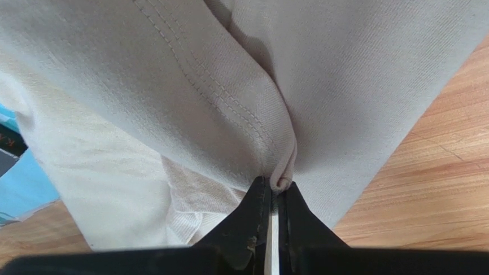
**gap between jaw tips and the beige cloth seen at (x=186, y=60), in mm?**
60 mm from the fingertips.

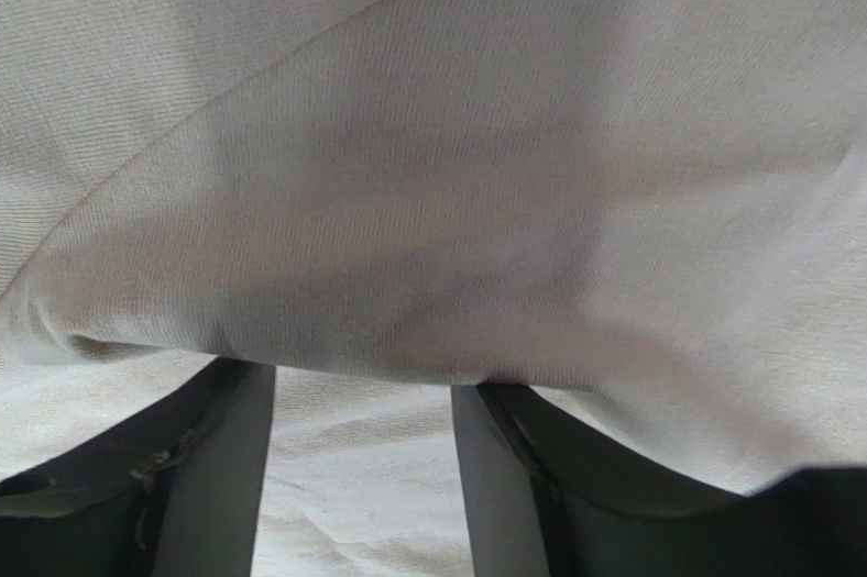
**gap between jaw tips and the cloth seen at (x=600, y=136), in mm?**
69 mm from the fingertips.

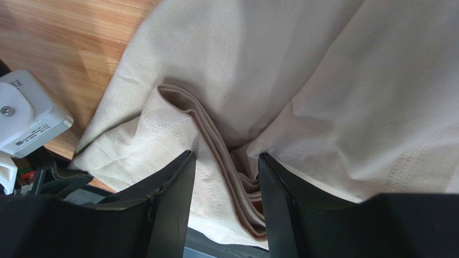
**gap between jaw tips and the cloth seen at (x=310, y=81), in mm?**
67 mm from the fingertips.

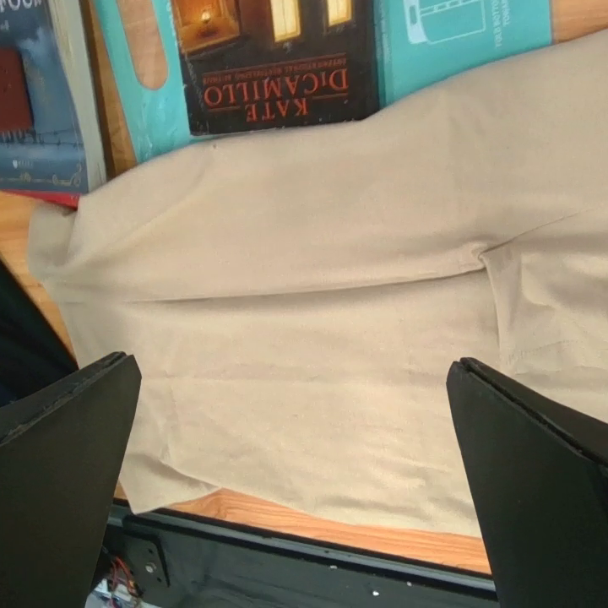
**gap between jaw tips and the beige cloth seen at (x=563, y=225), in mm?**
246 mm from the fingertips.

